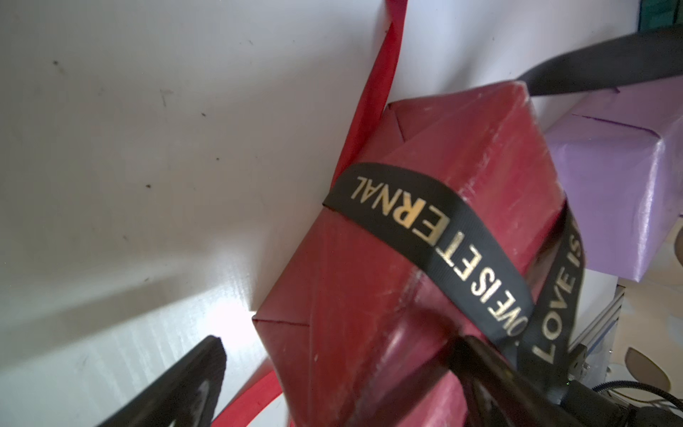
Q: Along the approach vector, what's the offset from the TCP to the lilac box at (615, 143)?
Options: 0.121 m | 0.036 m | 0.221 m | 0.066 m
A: 0.121 m
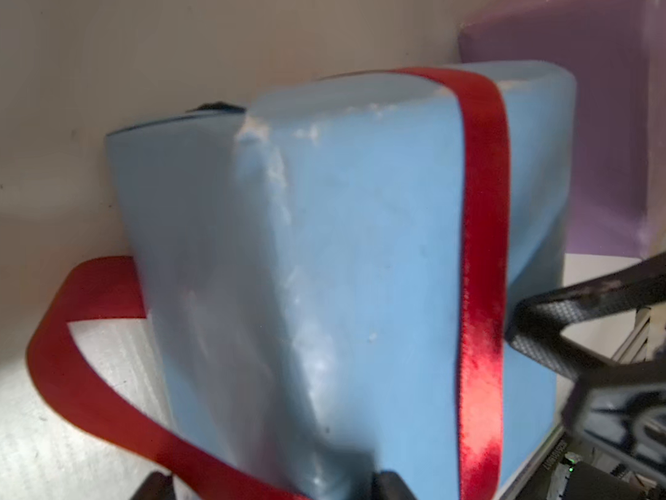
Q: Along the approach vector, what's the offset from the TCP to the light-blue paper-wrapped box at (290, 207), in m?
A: 0.007 m.
